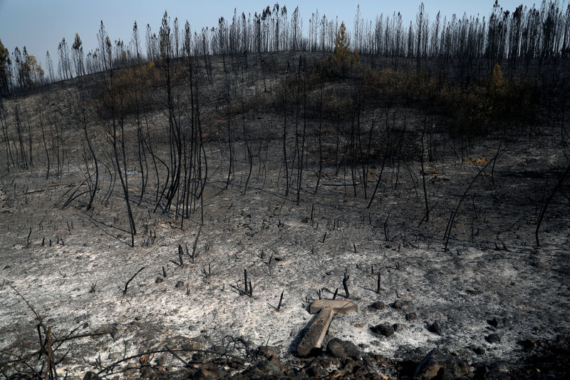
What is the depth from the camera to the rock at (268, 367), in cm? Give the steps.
Opposite edges: (257, 366), (282, 366)
Physical size across the line of sight ≈ 16.8 cm
Size in pixels = 282 − 257 = 25 px
Focal length ≈ 330 px
Depth = focal length × physical size ÷ size in pixels = 330 × 16.8 ÷ 25 = 221.8 cm
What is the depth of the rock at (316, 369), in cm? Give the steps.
Opposite edges: (304, 371), (328, 371)
Physical size across the line of sight ≈ 16.6 cm
Size in pixels = 328 − 304 = 24 px
Depth = focal length × physical size ÷ size in pixels = 330 × 16.6 ÷ 24 = 228.3 cm
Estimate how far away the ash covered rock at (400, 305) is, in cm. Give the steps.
Opposite edges: (391, 305), (408, 305)
Physical size across the line of sight ≈ 17.2 cm
Size in pixels = 408 − 391 = 17 px
Depth = focal length × physical size ÷ size in pixels = 330 × 17.2 ÷ 17 = 333.9 cm
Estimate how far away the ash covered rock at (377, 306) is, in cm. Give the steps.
Opposite edges: (368, 306), (385, 306)
Physical size across the line of sight ≈ 17.1 cm
Size in pixels = 385 − 368 = 17 px
Depth = focal length × physical size ÷ size in pixels = 330 × 17.1 ÷ 17 = 331.9 cm
